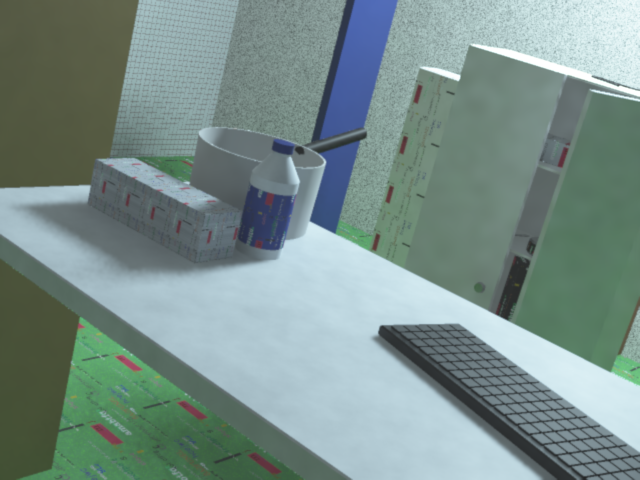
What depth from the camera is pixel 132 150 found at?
4734 millimetres

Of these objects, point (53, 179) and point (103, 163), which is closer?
point (103, 163)

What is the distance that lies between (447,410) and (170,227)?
0.460 metres

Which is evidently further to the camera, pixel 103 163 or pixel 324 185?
pixel 324 185

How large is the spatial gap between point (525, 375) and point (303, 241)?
452mm

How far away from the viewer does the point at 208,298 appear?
1.120m

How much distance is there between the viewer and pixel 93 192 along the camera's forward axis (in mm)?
1326

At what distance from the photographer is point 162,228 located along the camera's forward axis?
4.097 feet

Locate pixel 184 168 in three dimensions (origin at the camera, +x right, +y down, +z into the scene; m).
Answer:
(-0.694, -0.366, 4.788)

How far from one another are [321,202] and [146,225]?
7.707 feet

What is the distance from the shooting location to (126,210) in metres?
1.288

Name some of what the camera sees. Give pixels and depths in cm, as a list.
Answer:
- bottle (269, 204): 127.4 cm
- keyboard (516, 403): 101.6 cm

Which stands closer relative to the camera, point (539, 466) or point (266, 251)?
point (539, 466)

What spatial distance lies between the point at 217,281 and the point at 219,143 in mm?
385

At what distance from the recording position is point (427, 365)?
41.99 inches

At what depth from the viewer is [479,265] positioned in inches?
91.14

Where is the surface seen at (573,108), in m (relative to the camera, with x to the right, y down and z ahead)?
(0.641, -0.332, 2.363)

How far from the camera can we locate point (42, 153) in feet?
5.755
